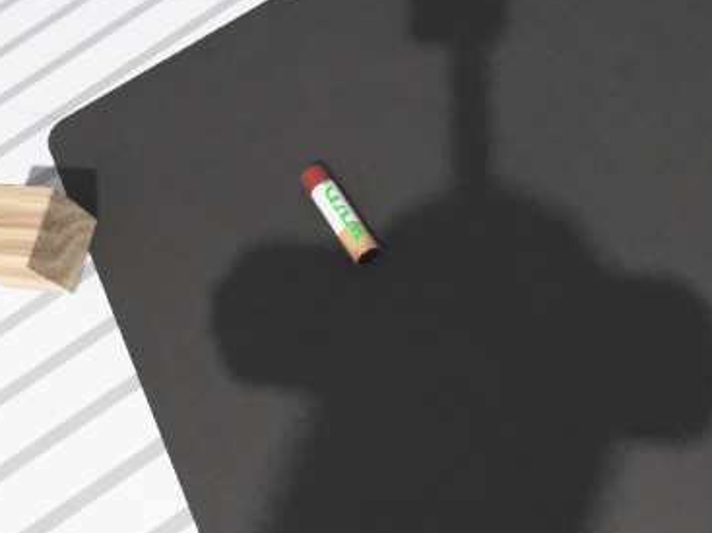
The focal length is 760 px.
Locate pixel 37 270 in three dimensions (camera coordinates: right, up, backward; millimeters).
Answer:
(-120, -1, -288)

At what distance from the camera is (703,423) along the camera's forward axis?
24.3cm

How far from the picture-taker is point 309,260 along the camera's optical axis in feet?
0.963

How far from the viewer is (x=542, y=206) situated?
0.920 ft

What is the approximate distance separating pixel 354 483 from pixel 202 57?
0.656 ft

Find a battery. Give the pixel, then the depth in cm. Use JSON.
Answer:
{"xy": [340, 214], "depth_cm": 28.6}

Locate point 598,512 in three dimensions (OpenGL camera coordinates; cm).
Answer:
(7.6, -7.7, -24.1)

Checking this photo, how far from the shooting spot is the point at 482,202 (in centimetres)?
28.6

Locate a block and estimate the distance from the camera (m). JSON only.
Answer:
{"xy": [26, 237], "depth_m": 0.286}

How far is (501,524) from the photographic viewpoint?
0.246 meters

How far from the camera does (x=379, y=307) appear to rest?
0.920 ft

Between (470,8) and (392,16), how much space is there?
0.110 ft

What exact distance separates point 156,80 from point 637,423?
246 mm

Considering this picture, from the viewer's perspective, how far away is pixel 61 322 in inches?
12.16

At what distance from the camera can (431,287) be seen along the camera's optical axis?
27.9cm
